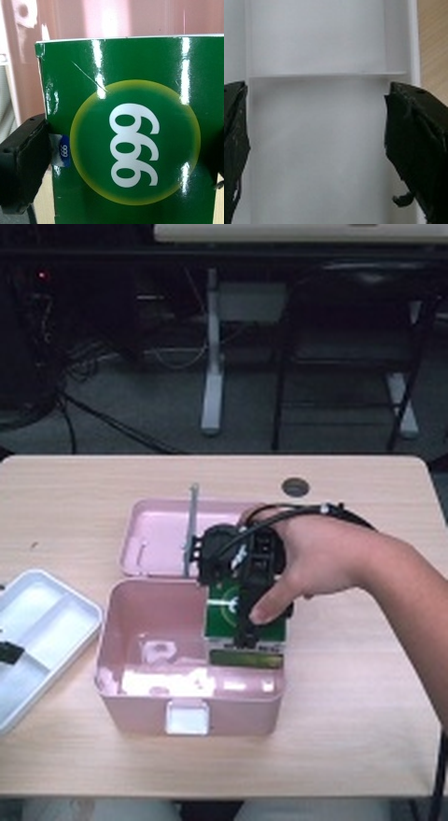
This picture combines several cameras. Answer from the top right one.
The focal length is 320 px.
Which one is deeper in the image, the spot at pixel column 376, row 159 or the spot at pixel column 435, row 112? spot at pixel column 376, row 159
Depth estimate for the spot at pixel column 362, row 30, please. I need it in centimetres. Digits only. 17.7
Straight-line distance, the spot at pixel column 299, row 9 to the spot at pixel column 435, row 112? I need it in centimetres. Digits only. 10.8
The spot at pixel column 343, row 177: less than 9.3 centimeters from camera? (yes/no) No.
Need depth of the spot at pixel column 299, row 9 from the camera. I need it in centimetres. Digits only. 17.0
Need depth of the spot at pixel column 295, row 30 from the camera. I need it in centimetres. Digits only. 17.0
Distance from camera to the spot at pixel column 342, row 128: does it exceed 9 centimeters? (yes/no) Yes.
